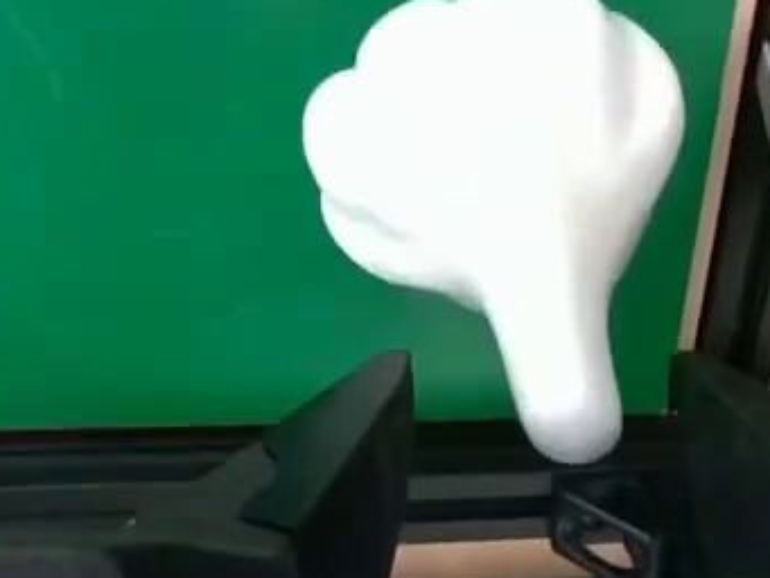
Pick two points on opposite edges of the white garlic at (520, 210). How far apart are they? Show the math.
Physical size ≈ 5.3 cm
Edges: (437, 291), (671, 63)
Size in the image = √((671 - 437)² + (291 - 63)²) = 327 px
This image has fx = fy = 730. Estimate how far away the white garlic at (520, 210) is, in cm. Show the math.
Distance = focal length · physical size / size in the image = 730 · 5.3 / 327 = 11.8 cm
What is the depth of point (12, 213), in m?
0.146
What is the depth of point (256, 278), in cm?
15.8
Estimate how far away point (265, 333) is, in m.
0.164
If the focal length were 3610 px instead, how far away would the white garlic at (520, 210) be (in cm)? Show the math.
Distance = focal length · physical size / size in the image = 3610 · 5.3 / 327 = 58.5 cm
